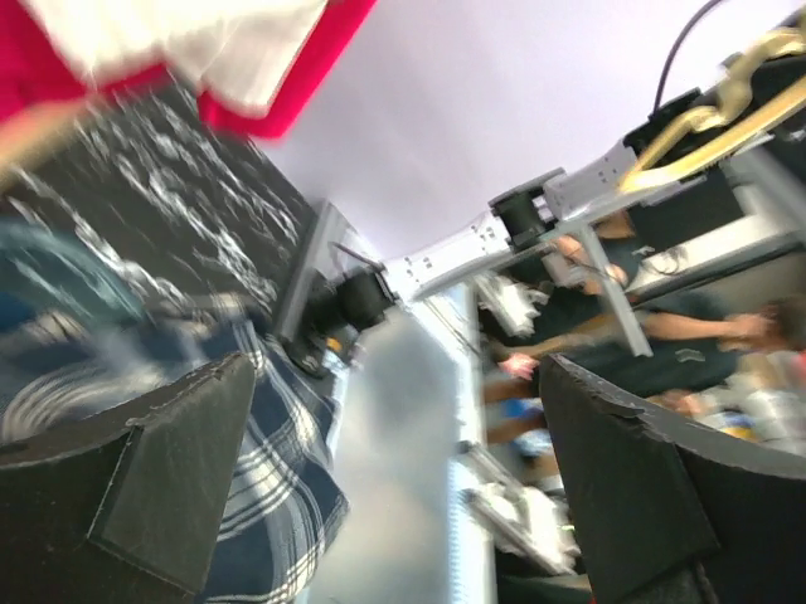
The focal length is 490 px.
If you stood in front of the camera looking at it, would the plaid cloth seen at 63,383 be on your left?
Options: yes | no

no

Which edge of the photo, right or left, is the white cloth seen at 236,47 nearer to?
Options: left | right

left

